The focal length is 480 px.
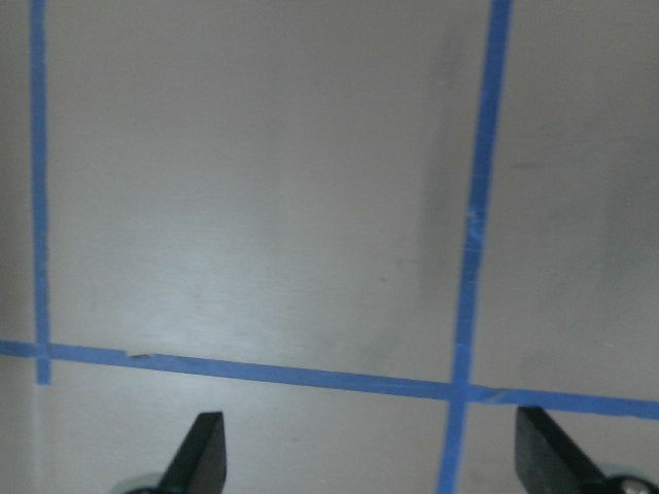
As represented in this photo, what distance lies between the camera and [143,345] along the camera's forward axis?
0.919 ft

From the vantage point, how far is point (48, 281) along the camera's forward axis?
283 mm

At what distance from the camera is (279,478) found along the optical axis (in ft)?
0.920

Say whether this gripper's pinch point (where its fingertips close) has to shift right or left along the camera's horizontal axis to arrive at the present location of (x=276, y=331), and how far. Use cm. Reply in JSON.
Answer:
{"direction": "left", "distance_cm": 4.3}

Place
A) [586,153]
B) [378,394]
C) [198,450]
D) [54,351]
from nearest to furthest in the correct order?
[198,450]
[586,153]
[378,394]
[54,351]

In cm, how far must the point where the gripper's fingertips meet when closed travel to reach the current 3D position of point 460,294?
11.0

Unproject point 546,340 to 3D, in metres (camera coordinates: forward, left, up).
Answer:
(0.246, -0.110, -0.048)

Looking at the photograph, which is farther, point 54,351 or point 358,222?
point 54,351

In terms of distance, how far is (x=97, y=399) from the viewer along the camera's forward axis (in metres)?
0.290

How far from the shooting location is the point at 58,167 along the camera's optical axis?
0.890ft

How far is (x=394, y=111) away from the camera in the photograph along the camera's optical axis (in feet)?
0.788

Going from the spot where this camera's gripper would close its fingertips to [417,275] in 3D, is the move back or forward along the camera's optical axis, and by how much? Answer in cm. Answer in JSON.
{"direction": "forward", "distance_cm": 9.1}

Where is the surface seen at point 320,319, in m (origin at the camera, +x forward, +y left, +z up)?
(0.262, 0.006, -0.040)

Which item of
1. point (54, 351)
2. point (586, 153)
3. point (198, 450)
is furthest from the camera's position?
point (54, 351)

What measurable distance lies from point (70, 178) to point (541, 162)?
0.831ft

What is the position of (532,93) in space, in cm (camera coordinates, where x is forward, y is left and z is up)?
(23.0, -9.7, 7.4)

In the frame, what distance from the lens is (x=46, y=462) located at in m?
0.303

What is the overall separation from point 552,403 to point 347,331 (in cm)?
11.3

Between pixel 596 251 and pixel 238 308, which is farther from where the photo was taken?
pixel 238 308

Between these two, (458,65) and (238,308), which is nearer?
(458,65)

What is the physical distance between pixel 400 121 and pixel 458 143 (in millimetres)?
31

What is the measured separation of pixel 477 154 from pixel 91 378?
25.6cm

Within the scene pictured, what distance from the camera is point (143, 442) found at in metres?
0.290

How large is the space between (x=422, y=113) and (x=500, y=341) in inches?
4.87

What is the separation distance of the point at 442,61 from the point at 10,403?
1.069 feet

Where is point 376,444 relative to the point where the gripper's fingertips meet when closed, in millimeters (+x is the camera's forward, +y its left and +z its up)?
(108, -13, -53)

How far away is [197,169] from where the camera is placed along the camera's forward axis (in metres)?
0.260
